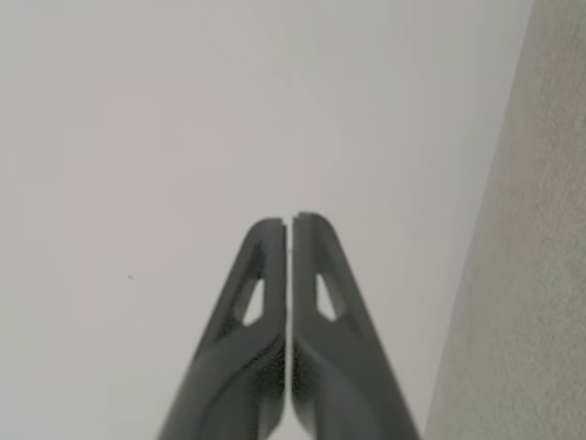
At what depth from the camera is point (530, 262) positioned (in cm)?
39.6

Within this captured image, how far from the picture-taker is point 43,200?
1.814 ft

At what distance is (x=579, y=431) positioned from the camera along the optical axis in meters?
0.327

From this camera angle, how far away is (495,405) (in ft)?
1.465

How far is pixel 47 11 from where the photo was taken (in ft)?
1.541

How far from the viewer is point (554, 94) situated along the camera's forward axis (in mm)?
358

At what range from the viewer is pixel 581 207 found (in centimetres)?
32.0
